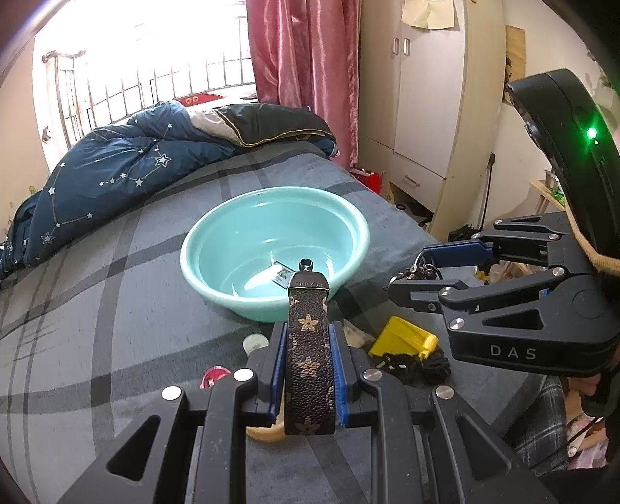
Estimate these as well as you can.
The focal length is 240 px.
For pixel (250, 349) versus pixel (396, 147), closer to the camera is pixel (250, 349).
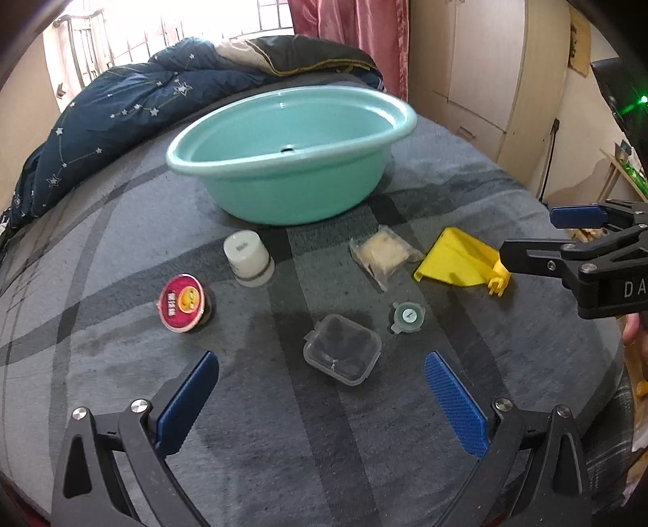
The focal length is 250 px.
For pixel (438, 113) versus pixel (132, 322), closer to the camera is pixel (132, 322).
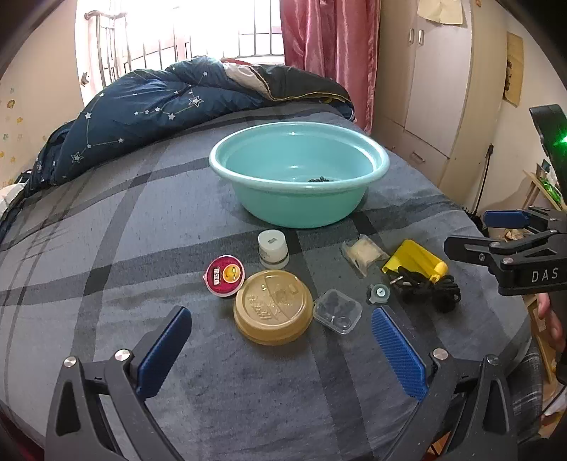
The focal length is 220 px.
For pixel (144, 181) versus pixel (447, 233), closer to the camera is pixel (447, 233).
